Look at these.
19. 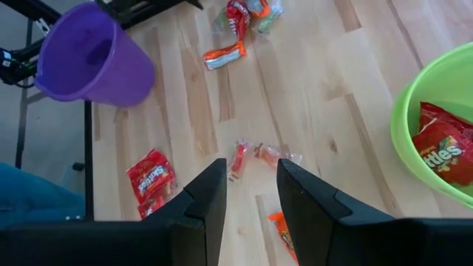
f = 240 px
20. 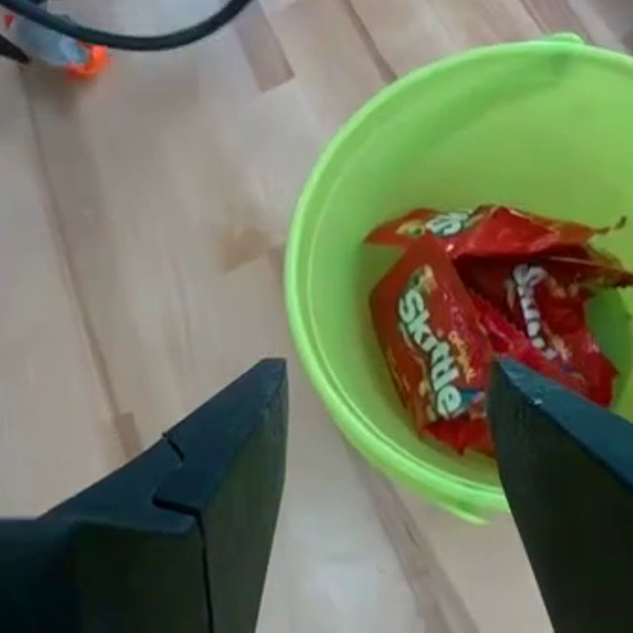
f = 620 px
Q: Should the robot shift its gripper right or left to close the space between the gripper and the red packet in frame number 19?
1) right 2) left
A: 2)
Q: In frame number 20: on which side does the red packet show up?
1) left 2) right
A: 2)
